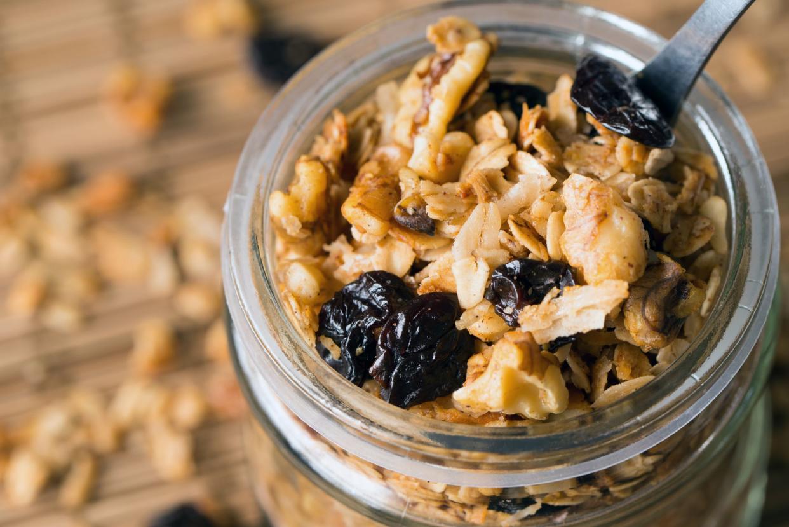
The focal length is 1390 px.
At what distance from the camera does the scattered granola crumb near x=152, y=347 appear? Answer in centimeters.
32.9 cm
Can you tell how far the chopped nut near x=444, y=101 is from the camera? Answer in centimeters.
23.4 cm
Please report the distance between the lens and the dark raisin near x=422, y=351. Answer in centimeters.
21.4 cm
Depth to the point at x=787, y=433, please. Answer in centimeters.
31.9 cm
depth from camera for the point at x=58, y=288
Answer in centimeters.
34.3 cm
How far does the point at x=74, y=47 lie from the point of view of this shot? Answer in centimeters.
37.1 cm
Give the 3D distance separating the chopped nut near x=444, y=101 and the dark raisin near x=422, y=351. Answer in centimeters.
4.6 cm
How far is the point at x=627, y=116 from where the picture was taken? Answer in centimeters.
22.9 cm
